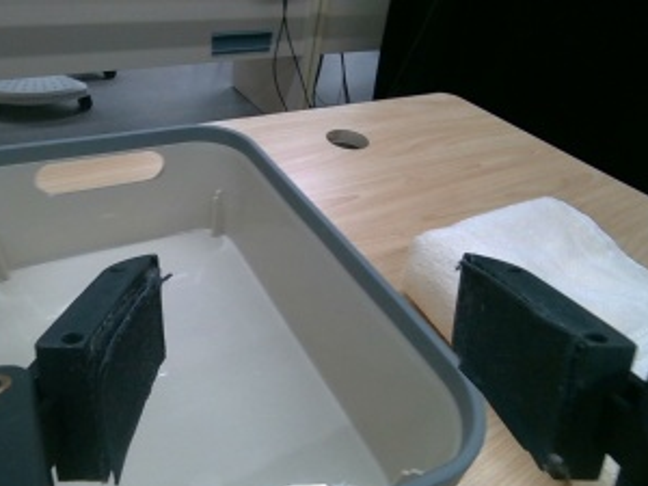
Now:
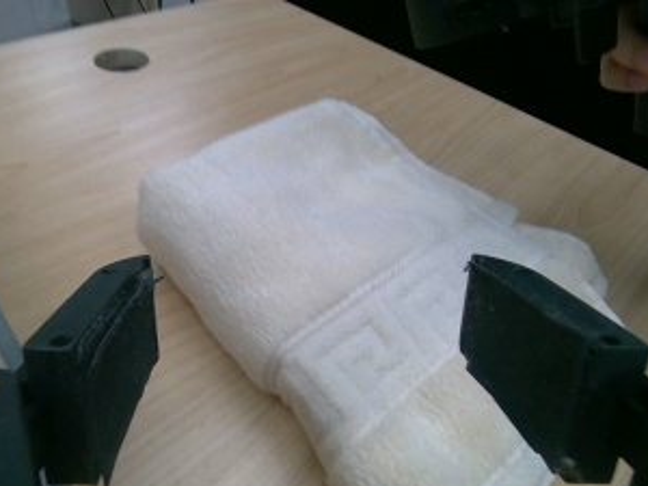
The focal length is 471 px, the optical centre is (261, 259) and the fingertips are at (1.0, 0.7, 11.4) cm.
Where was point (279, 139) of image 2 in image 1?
[517, 224]
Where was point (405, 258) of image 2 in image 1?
[637, 331]
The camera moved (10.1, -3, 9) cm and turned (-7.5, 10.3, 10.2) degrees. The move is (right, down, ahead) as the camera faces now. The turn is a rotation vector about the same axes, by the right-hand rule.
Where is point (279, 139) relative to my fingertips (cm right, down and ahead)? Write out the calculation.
In image 1: (517, 224)
Lens distortion: small
Corrected for the turn = (517, 224) rotated by (7.5, -10.3, -10.2) degrees = (406, 131)
Disparity in x = 406 - 279 = 127 px
Pixels from centre = 406 - 261 = 145 px
Depth = (focal length × move right - pixels from centre × move ahead) / disparity = (471 × 10.1 - 145 × 9) / 127 = (4757.1 - 1305) / 127 = 3452.1 / 127 = 27.2 cm
Right of the camera = (x - centre x) × depth / focal length = (279 - 261) × 27.2 / 471 = 1.0 cm
Down from the camera = (y - centre y) × depth / focal length = (139 - 259) × 27.2 / 471 = -6.9 cm
From the fingertips = (right, down, depth) - fingertips = (1.0, -6.9, 27.2) - (1.0, 0.7, 11.4) = (0.0, -7.6, 15.8) cm
Between the fingers? no
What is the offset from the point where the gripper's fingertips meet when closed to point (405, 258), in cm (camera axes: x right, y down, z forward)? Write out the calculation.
In image 1: (637, 331)
Lens distortion: small
Corrected for the turn = (637, 331) rotated by (7.5, -10.3, -10.2) degrees = (515, 212)
Disparity in x = 515 - 405 = 110 px
Pixels from centre = 515 - 261 = 254 px
Depth = (focal length × move right - pixels from centre × move ahead) / disparity = (471 × 10.1 - 254 × 9) / 110 = (4757.1 - 2286) / 110 = 2471.1 / 110 = 22.5 cm
Right of the camera = (x - centre x) × depth / focal length = (405 - 261) × 22.5 / 471 = 6.9 cm
Down from the camera = (y - centre y) × depth / focal length = (258 - 259) × 22.5 / 471 = 0.0 cm
From the fingertips = (right, down, depth) - fingertips = (6.9, 0.0, 22.5) - (1.0, 0.7, 11.4) = (5.9, -0.7, 11.1) cm
Between the fingers? no
